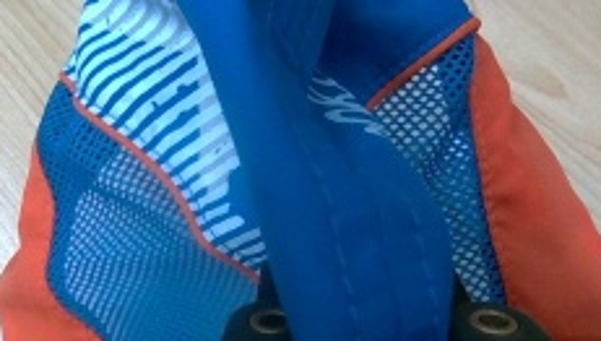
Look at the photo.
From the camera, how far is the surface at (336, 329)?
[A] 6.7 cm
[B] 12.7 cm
[A]
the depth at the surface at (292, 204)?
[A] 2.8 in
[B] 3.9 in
[A]
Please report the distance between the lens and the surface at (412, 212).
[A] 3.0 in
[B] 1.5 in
[A]
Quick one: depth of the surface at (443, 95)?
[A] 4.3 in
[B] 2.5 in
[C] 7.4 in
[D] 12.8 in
[A]
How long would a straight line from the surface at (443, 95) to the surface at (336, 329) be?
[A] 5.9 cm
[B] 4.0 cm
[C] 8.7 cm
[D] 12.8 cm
[A]
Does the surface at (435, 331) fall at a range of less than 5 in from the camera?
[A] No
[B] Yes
[B]
